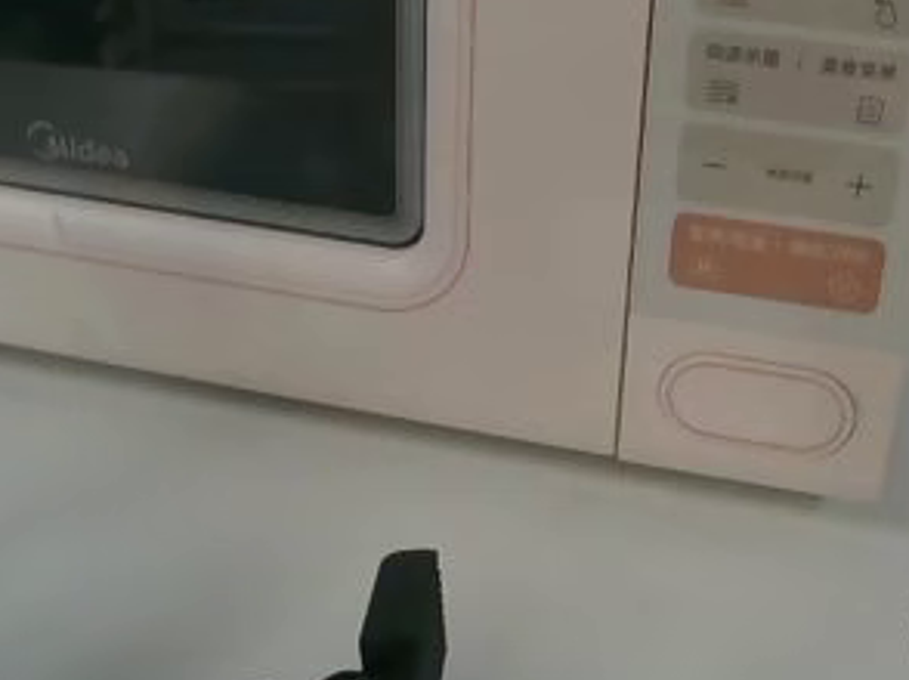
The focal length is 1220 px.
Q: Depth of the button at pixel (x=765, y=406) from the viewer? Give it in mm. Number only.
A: 356
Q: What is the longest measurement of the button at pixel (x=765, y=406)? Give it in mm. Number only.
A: 57
